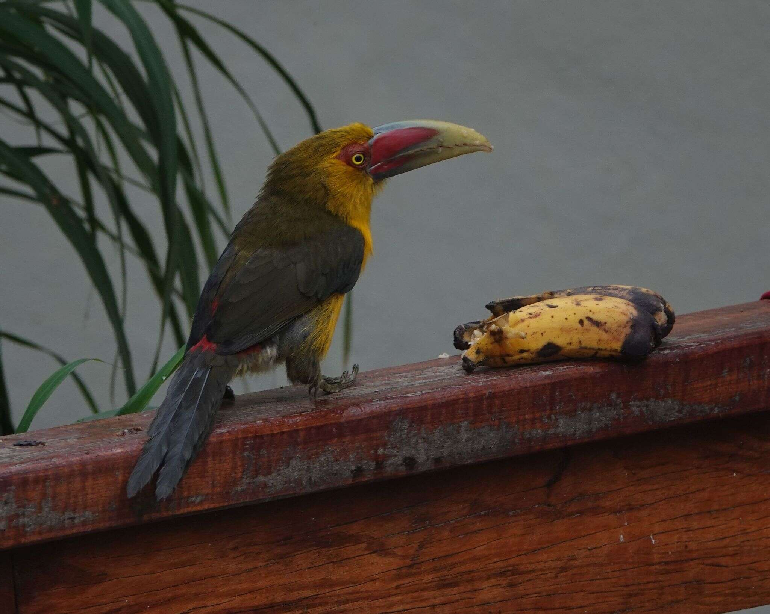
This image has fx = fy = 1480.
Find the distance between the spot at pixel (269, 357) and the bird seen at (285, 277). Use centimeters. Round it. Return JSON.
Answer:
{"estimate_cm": 5}
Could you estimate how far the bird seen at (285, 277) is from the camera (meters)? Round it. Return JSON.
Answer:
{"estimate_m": 0.88}
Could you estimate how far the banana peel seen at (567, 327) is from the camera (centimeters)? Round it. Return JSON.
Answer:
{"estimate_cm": 81}
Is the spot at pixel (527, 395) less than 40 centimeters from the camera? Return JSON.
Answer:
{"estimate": false}
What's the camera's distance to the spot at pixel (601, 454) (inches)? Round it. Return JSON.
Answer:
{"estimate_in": 30}
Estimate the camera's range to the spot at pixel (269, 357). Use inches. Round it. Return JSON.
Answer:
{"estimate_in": 35}
